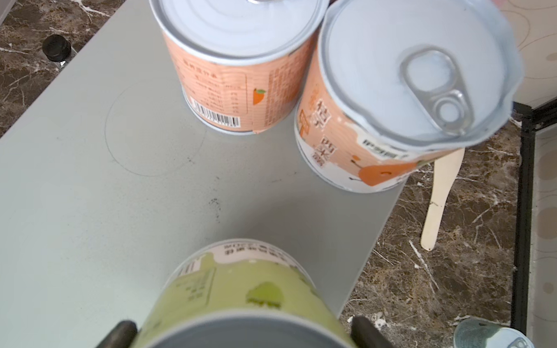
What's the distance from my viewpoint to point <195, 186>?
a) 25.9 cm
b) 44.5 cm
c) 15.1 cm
c
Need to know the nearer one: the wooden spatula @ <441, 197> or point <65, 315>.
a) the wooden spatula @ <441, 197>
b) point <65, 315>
b
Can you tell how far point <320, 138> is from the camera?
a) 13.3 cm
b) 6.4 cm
a
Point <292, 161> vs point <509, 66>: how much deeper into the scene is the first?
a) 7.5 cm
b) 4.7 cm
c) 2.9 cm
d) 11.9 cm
b
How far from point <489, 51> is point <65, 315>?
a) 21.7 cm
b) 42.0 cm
a
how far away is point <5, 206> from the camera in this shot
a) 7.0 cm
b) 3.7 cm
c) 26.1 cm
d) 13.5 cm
d
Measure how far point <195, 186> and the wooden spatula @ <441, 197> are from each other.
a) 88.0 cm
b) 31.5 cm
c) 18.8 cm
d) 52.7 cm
d
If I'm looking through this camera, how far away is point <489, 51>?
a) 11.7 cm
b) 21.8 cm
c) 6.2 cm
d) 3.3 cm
a
